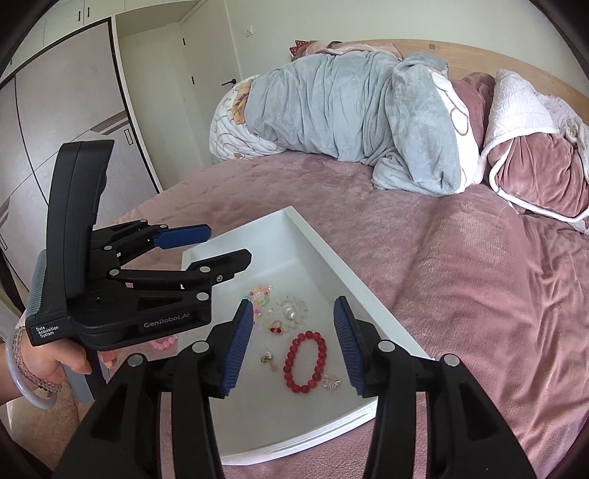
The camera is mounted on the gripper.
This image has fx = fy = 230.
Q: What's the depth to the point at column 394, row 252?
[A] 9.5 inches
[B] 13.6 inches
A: B
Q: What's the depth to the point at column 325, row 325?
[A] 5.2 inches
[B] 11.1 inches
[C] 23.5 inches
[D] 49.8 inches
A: B
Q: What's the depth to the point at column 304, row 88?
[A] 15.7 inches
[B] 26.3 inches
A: B
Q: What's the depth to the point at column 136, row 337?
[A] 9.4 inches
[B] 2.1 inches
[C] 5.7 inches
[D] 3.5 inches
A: D
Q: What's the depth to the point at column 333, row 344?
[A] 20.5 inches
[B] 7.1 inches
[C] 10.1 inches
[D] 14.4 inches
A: C
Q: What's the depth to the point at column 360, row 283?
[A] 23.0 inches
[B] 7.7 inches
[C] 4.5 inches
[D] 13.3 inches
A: B
